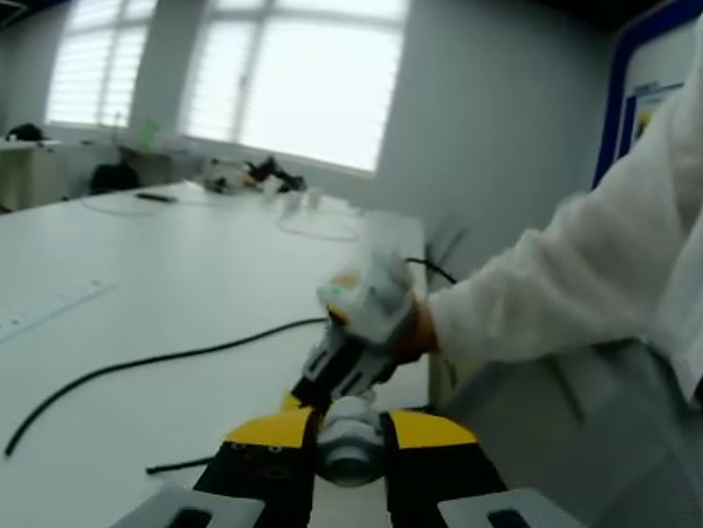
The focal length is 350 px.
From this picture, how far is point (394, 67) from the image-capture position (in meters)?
2.203

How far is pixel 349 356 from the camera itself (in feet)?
1.120

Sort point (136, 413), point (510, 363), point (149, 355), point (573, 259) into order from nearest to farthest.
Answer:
point (573, 259) → point (136, 413) → point (510, 363) → point (149, 355)

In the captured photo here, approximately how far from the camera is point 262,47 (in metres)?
2.299

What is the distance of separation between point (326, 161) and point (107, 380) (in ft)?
7.630

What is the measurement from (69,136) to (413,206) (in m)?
3.642

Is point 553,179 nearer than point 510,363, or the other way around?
point 510,363

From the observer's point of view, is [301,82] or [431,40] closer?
[431,40]

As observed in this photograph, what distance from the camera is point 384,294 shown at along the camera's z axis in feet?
0.947

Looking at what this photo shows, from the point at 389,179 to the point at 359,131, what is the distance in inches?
16.03

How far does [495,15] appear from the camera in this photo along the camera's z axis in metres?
1.918

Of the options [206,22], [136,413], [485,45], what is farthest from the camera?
[206,22]

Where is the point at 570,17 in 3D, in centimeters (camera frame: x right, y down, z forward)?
(164.8, -181.9, 177.9)

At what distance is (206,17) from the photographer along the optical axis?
227.3 cm

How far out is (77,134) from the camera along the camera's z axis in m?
2.731

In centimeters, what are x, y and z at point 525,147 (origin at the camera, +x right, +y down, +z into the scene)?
(121.3, -79.9, 216.0)

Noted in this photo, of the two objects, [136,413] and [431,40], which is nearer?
[136,413]

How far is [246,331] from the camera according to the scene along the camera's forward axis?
1.771 ft

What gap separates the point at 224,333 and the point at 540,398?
0.444 metres

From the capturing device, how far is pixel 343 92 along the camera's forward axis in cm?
231.4

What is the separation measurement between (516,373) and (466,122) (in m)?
2.226

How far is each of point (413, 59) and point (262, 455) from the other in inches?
101.03

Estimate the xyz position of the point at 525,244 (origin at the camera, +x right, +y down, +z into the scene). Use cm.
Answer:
(16.7, -1.8, 31.2)
